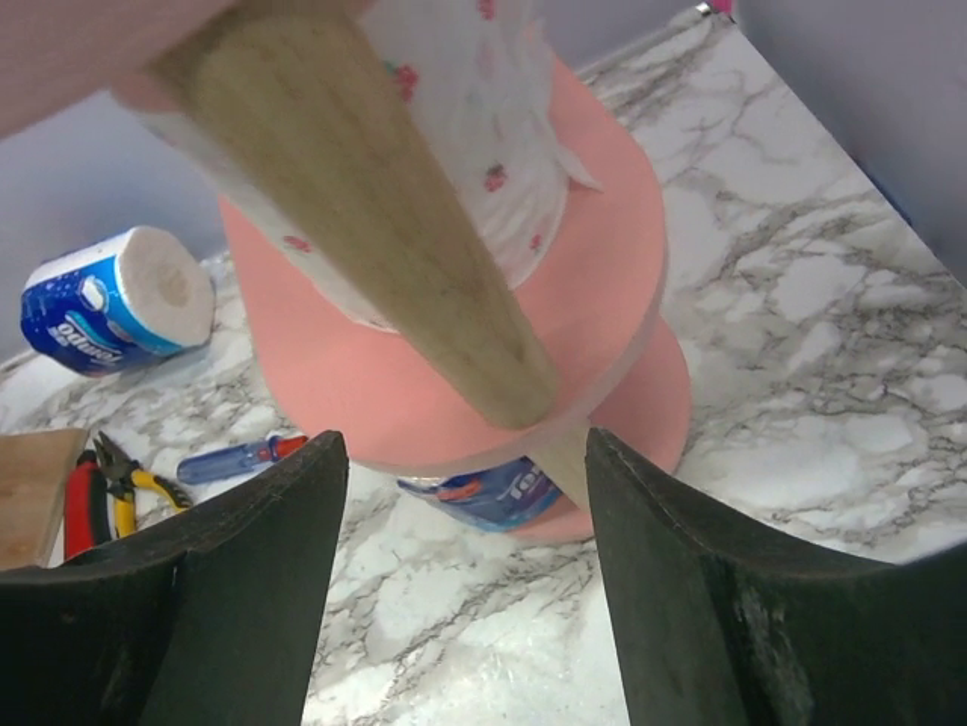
In reality, the roll near (123, 303) is 0.11 m wide.
Measured in 3D, the distance from the marble near (810, 310) to the roll near (123, 303) is 0.50 m.
The camera is separated from the wooden board near (38, 462) by 0.54 m.
Of the roll near (123, 303) and the marble near (810, 310), the one sitting further away is the roll.
